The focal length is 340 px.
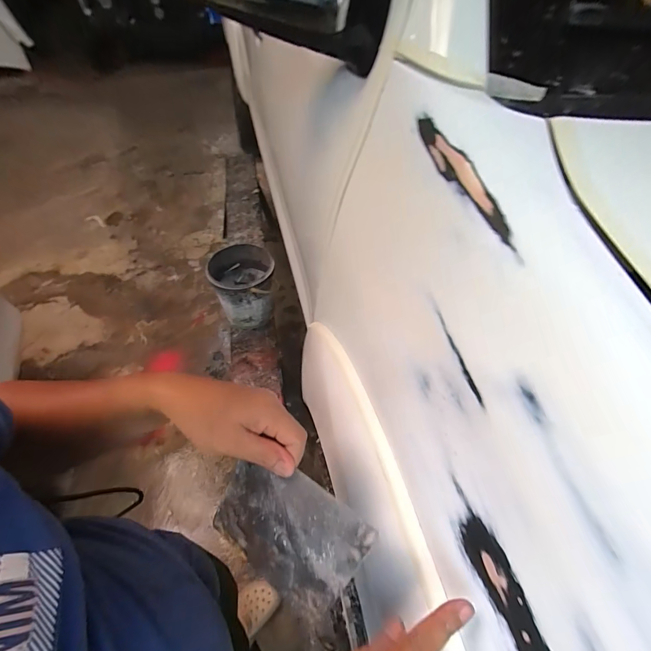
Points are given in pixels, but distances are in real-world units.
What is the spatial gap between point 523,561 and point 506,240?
23.0 centimetres

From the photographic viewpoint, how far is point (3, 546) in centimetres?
19.8

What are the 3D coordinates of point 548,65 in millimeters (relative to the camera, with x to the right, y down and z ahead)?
(219, -255, 337)

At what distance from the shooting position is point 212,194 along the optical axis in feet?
8.739

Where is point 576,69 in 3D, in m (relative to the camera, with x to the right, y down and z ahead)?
(0.248, -0.253, 0.340)

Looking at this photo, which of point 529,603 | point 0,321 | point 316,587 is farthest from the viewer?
point 0,321

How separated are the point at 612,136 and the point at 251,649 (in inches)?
28.84

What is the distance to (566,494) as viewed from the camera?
21.6 cm

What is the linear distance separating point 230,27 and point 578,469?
229.1cm

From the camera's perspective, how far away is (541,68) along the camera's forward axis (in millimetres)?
338

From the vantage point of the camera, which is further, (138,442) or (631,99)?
(138,442)

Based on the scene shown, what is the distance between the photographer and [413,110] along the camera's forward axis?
346 millimetres

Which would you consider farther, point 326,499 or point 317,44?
point 317,44

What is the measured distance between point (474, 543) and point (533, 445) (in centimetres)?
10.3

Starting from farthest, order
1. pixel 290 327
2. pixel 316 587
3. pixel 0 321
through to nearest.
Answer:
pixel 290 327 > pixel 0 321 > pixel 316 587

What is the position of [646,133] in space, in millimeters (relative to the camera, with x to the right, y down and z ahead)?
(249, -149, 267)

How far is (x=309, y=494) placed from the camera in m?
0.300

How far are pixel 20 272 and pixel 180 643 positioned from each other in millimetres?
2564

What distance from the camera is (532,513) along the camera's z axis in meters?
0.232

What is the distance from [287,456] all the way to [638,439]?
24.5 centimetres

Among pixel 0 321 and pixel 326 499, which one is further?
pixel 0 321

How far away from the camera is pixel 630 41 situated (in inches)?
12.76

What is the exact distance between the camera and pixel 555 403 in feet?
0.745
